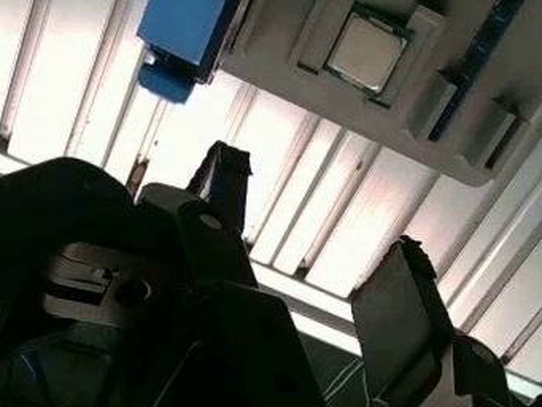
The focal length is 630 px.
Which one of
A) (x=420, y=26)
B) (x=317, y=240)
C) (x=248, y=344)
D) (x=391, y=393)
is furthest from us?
(x=317, y=240)

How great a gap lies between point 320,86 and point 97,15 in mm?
126

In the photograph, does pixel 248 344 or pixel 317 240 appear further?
pixel 317 240

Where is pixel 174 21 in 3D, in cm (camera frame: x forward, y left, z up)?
(19.3, 2.9, 5.4)

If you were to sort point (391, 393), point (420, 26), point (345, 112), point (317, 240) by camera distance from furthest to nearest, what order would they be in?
1. point (317, 240)
2. point (345, 112)
3. point (420, 26)
4. point (391, 393)

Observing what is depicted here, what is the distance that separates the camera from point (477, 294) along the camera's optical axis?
41.3 cm

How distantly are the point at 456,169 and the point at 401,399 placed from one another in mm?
270

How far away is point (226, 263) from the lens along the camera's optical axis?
0.103 metres

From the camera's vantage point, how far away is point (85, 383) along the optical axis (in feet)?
4.851

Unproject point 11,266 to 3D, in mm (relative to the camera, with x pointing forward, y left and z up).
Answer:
(82, 34, -8)

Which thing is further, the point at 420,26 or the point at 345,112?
the point at 345,112

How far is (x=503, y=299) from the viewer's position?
414 mm

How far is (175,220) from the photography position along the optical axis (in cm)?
11.0

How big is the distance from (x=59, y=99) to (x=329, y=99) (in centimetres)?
15.4

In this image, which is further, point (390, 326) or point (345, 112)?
point (345, 112)

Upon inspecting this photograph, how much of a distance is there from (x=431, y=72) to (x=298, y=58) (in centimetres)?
7.3

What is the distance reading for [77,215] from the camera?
3.79 inches

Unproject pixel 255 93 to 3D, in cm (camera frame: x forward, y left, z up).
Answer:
(36.4, 0.9, 6.2)

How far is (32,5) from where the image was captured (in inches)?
13.73

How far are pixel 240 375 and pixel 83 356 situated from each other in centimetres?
147.6

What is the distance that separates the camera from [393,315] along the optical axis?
13.7 cm

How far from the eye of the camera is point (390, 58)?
0.335m
